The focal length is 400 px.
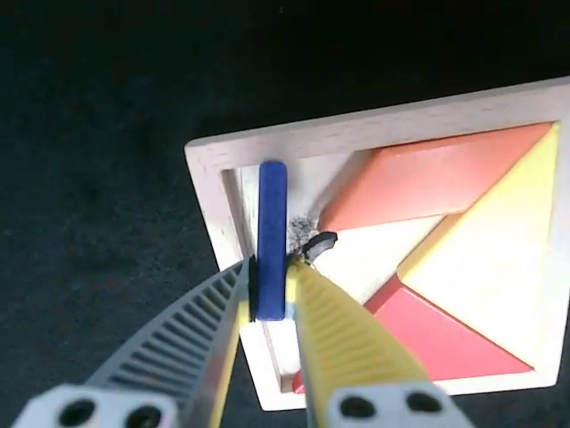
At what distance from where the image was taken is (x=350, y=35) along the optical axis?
116 millimetres

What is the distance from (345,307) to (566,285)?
0.091m

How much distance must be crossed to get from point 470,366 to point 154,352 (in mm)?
127

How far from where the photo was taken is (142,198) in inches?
5.56

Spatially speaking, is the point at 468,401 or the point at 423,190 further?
the point at 468,401

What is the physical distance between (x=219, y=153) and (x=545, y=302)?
125 millimetres

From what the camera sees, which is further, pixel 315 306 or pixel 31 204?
pixel 31 204

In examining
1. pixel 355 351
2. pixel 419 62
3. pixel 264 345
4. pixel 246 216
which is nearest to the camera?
pixel 355 351

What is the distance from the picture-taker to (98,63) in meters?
0.122

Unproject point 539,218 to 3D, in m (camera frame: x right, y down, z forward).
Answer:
(0.084, 0.003, 0.130)

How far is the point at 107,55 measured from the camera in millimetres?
121

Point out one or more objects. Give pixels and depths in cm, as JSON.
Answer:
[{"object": "square wooden tray", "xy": [374, 120], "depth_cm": 11.9}, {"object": "yellow triangle", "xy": [499, 224], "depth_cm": 13.2}]

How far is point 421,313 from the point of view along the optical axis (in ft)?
0.488

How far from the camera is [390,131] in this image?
4.74 inches

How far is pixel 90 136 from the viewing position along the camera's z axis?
0.434ft

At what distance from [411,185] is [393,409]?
7.4 centimetres

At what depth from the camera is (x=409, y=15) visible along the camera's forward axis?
0.373 feet

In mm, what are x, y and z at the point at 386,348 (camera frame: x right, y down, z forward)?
(24, 31, 90)
